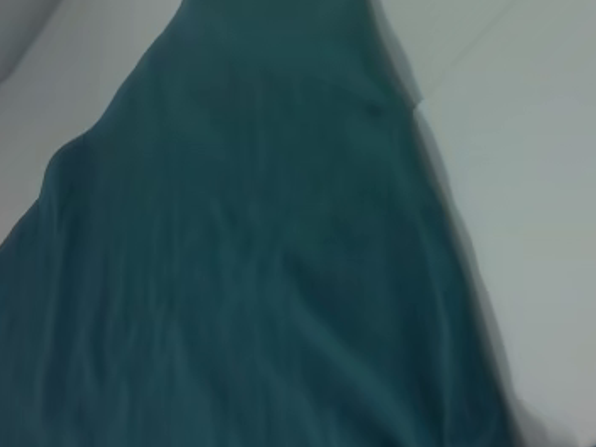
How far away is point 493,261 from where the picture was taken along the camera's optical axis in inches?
12.42

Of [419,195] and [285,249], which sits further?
[285,249]

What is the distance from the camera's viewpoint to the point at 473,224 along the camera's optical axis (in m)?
0.33

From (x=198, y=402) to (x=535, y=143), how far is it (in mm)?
184

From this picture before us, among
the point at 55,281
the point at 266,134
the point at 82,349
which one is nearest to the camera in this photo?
the point at 266,134

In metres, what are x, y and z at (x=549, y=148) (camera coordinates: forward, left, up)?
(0.315, -0.078, 0.023)

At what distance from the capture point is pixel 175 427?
43.4 centimetres

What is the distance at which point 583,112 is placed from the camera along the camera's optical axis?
30.9 centimetres

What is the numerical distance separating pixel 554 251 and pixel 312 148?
6.24 inches

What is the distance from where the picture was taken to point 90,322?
1.850ft

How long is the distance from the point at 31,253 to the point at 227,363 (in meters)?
0.32

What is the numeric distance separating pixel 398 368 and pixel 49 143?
1.719 ft

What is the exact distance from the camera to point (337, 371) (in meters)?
0.35

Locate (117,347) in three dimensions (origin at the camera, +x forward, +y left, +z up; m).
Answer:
(0.520, 0.090, -0.062)

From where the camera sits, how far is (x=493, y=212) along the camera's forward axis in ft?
1.06

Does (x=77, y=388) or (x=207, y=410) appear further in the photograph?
(x=77, y=388)

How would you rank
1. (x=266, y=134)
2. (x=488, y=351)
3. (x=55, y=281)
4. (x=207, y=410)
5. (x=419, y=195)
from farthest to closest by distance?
(x=55, y=281) → (x=266, y=134) → (x=207, y=410) → (x=419, y=195) → (x=488, y=351)

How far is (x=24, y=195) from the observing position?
783 millimetres

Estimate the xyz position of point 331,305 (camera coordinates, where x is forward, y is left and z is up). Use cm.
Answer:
(37.2, -1.2, -3.0)

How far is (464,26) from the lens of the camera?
0.38 meters

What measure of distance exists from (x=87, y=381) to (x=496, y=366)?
29.1 cm

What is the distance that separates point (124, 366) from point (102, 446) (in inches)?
1.50

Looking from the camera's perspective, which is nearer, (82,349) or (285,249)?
(285,249)
